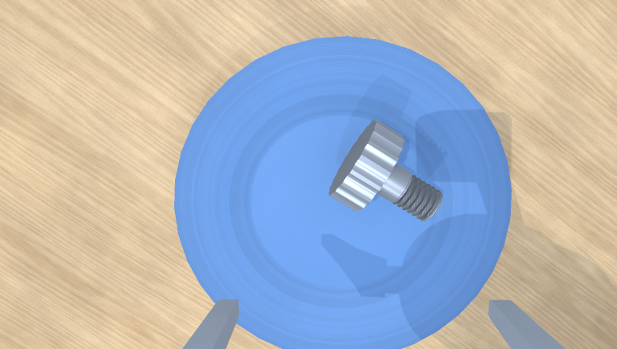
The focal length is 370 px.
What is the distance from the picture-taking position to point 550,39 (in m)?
0.205

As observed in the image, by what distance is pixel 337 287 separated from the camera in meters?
0.241

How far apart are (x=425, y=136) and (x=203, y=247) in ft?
0.490

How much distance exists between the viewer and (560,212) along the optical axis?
226 millimetres

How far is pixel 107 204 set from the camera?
243 millimetres

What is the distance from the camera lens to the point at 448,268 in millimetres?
225

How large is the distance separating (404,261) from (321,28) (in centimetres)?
15.2

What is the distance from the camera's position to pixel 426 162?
219 mm

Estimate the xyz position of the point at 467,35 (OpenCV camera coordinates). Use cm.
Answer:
(9.1, -8.0, 20.7)

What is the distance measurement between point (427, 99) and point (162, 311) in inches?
8.78

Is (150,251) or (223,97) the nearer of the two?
(223,97)

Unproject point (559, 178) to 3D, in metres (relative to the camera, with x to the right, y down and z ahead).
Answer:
(0.155, 0.002, 0.221)

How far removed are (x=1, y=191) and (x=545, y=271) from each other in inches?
14.07

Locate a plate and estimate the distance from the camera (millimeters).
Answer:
[312, 241], 236 millimeters

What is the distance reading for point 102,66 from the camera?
0.224 meters

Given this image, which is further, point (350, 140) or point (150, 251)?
point (150, 251)

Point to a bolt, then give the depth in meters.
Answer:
(376, 168), 0.174 meters

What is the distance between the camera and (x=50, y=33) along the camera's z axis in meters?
0.222
